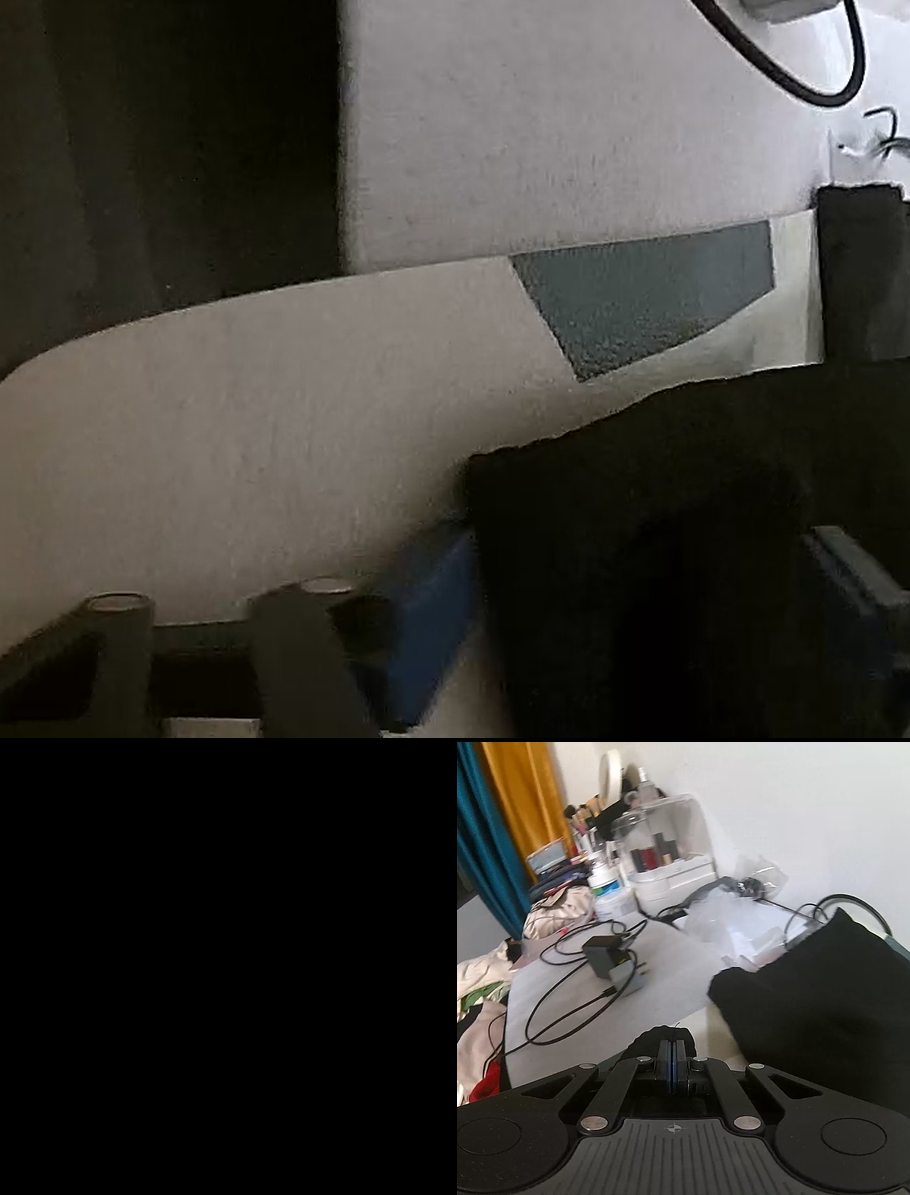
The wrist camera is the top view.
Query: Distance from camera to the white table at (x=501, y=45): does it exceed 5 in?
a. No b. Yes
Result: b
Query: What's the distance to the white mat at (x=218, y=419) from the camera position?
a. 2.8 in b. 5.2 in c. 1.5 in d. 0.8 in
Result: b
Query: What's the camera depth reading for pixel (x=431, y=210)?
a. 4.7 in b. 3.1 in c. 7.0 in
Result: c
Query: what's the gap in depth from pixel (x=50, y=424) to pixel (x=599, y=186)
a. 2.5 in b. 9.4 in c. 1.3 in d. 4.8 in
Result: d
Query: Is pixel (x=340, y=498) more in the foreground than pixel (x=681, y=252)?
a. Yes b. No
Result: a
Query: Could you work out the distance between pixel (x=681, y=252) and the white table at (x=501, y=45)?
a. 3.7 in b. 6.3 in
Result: a
